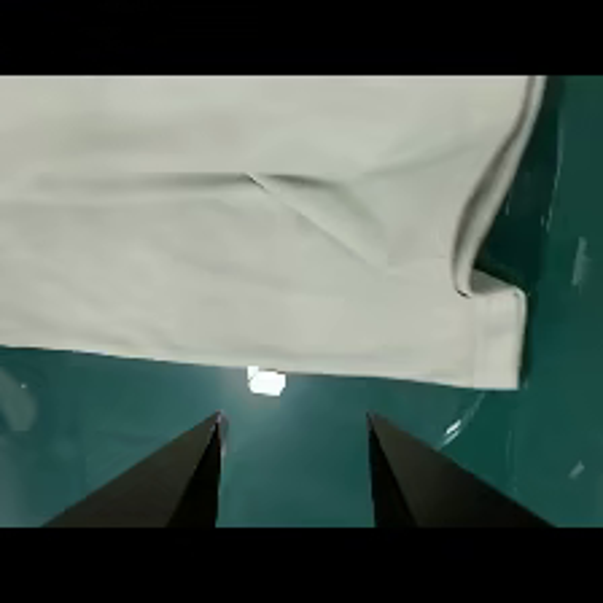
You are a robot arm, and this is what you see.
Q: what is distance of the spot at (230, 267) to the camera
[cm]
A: approximately 32.8 cm
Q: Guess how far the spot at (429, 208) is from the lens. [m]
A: approximately 0.287 m
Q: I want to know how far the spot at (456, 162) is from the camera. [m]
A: approximately 0.277 m
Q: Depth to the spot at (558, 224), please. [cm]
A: approximately 27.5 cm
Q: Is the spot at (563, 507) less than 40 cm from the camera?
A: yes
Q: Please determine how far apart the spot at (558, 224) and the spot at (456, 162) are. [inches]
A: approximately 2.1 in
